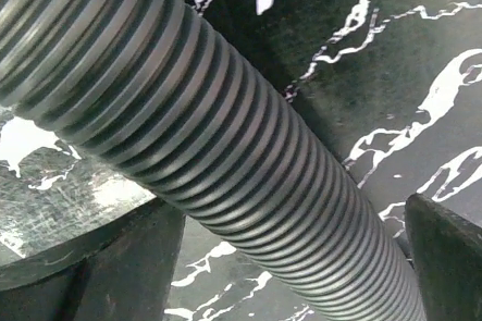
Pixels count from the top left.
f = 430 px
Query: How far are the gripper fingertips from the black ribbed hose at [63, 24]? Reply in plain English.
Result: Distance from the fingertips to the black ribbed hose at [63, 24]: 0.089 metres.
